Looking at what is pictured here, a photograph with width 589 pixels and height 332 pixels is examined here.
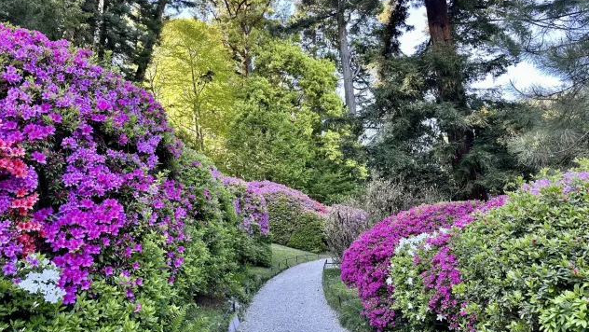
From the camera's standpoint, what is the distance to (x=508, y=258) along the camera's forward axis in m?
2.47

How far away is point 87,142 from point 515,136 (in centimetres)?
714

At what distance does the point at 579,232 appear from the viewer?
7.25 feet

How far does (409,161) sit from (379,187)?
1.02m

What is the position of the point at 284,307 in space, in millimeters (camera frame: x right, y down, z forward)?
(-167, 2401, 6283)

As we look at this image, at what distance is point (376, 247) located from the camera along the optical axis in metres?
5.15

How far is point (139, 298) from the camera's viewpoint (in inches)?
99.3

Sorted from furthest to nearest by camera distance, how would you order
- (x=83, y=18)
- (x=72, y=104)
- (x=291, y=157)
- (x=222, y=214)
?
(x=291, y=157) > (x=83, y=18) > (x=222, y=214) > (x=72, y=104)

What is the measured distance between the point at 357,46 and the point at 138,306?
58.9ft

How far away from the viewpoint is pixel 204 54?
17.9 metres

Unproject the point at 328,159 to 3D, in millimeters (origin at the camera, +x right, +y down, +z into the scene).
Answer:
(1743, -360, 18884)

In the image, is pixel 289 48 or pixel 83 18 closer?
pixel 83 18

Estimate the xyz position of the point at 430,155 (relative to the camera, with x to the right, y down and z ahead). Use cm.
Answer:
(298, -24, 813)

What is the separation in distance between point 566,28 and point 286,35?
763cm

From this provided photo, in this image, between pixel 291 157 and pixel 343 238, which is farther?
pixel 291 157

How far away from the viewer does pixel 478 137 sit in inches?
307

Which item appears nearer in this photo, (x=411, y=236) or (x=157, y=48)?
(x=411, y=236)

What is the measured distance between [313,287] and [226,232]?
2.85 m

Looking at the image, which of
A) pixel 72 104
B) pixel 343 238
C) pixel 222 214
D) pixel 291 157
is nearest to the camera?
pixel 72 104

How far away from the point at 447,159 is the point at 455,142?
1.68 feet

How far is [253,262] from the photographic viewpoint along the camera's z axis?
8.83m

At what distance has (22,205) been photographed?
2.29 meters

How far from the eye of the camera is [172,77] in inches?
702
